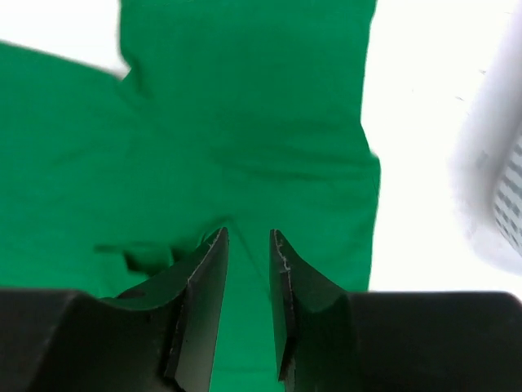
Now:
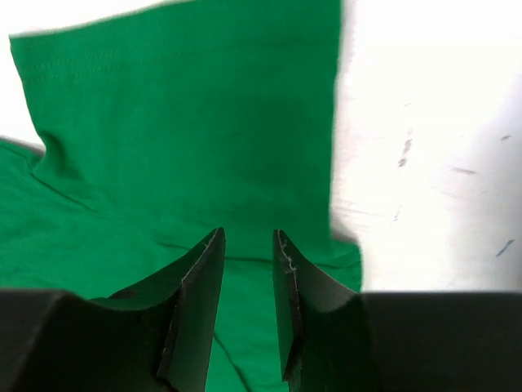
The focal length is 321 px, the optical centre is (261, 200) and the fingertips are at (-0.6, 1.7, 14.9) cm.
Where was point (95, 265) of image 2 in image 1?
[148, 184]
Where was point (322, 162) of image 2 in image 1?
[355, 88]
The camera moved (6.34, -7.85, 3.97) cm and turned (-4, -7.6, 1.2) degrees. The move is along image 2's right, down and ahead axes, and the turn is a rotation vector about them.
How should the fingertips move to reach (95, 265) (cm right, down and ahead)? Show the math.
Match in image 1: (148, 184)
Lens distortion: small
Corrected for the turn = (148, 184) rotated by (4, 7.6, -1.2) degrees = (193, 164)
Disparity in y = 164 - 265 = -101 px
Pixels from centre = 164 - 200 = -36 px
Depth = (focal length * move down - pixels from centre * move ahead) / disparity = (321 * (-7.85) - (-36) * 3.97) / (-101) = (-2519.85 - (-142.92)) / (-101) = -2376.93 / (-101) = 23.5 cm
Right of the camera ~ -12.3 cm
Down from the camera ~ 4.8 cm
Offset = (right, down, depth) - fingertips = (-12.3, 4.8, 23.5) - (-0.6, 1.7, 14.9) = (-11.7, 3.1, 8.6) cm
Between the fingers? no
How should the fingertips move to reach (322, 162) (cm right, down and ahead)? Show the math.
Match in image 1: (355, 88)
Lens distortion: small
Corrected for the turn = (355, 88) rotated by (4, 7.6, -1.2) degrees = (404, 53)
Disparity in y = 53 - 162 = -109 px
Pixels from centre = 53 - 200 = -147 px
Depth = (focal length * move down - pixels from centre * move ahead) / disparity = (321 * (-7.85) - (-147) * 3.97) / (-109) = (-2519.85 - (-583.59)) / (-109) = -1936.26 / (-109) = 17.8 cm
Right of the camera = (x - centre x) * depth / focal length = (322 - 261) * 17.8 / 321 = 3.4 cm
Down from the camera = (y - centre y) * depth / focal length = (162 - 200) * 17.8 / 321 = -2.1 cm
Offset = (right, down, depth) - fingertips = (3.4, -2.1, 17.8) - (-0.6, 1.7, 14.9) = (4.0, -3.8, 2.9) cm
Between the fingers? no
